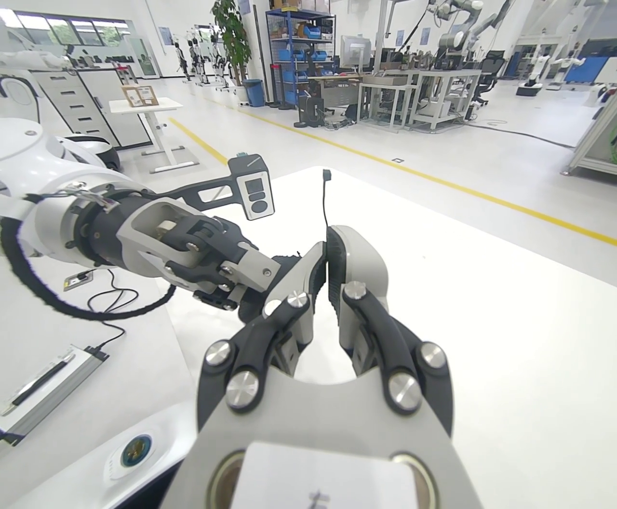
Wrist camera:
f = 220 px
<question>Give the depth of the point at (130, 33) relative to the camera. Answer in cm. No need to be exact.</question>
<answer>508</answer>
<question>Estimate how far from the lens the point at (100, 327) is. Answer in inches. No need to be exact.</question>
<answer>41</answer>
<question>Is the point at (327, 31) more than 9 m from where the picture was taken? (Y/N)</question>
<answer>N.</answer>
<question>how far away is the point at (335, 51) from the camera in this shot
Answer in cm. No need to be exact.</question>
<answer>446</answer>
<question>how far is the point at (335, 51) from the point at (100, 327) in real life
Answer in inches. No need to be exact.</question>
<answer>222</answer>
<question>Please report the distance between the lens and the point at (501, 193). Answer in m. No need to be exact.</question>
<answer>2.02</answer>
